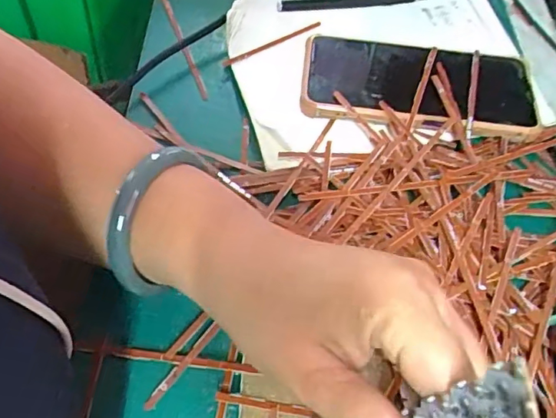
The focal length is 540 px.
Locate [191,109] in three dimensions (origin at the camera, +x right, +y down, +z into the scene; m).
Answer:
(-0.061, -0.070, 0.383)

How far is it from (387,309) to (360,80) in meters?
0.228

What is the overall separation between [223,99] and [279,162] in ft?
0.250

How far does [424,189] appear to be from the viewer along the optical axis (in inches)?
12.73

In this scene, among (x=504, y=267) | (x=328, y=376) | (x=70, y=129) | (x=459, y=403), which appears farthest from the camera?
(x=504, y=267)

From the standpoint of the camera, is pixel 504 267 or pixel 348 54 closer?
pixel 504 267

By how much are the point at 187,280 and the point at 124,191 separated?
0.158ft

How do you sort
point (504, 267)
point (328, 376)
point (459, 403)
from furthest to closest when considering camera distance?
point (504, 267) → point (328, 376) → point (459, 403)

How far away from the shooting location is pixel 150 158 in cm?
25.0

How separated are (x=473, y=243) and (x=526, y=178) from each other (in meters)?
0.074

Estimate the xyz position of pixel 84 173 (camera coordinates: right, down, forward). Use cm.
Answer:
(-8.6, -1.6, 24.3)

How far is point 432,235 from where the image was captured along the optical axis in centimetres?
31.2

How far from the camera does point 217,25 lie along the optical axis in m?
0.406

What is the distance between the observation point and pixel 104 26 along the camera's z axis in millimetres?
828

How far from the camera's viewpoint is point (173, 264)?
23.3 cm

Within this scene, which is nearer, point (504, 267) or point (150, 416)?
point (150, 416)

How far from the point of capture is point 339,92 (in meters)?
0.369

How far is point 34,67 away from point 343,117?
19.2cm

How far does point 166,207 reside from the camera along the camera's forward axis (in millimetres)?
233

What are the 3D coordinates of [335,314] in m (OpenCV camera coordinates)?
(0.020, 0.037, 0.189)

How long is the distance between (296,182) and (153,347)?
12.7cm

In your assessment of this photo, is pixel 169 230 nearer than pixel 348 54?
Yes

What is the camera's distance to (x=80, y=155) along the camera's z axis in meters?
0.248
